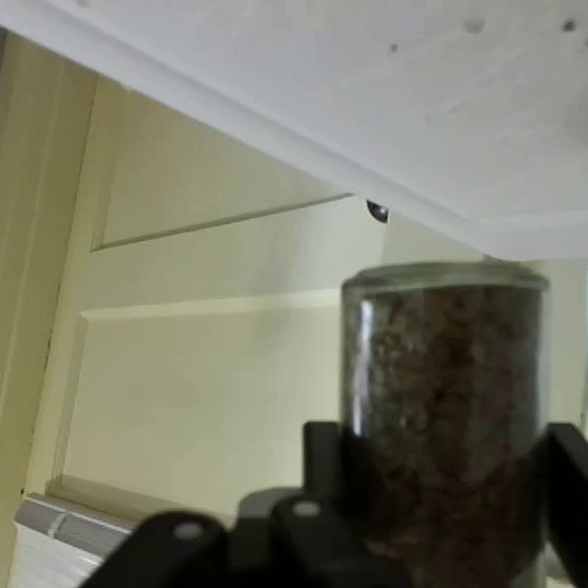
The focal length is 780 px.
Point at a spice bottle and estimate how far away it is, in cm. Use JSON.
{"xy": [443, 320], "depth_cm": 14.3}
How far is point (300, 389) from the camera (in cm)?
77.5
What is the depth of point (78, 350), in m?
1.193
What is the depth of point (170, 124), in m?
1.083
